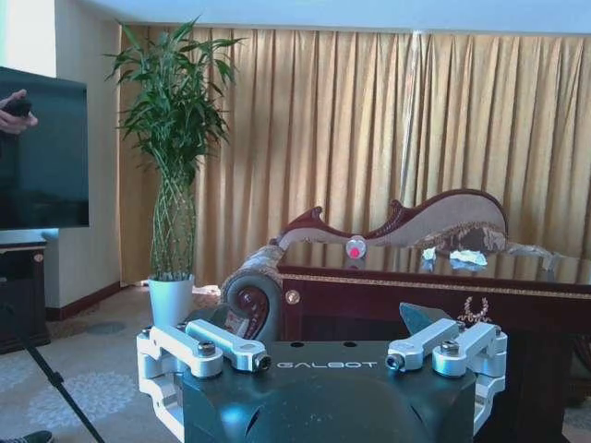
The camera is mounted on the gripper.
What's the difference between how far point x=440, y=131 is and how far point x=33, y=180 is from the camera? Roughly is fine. I'd say 3 feet.
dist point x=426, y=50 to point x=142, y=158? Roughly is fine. Roughly 9 feet in a straight line.
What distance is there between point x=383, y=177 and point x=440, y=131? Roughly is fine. About 2 feet.
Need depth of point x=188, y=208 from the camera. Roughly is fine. 9 feet.
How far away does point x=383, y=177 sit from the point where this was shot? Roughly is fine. The depth is 10 feet.
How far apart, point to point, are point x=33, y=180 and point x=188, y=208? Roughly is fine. Around 3 feet, point to point.
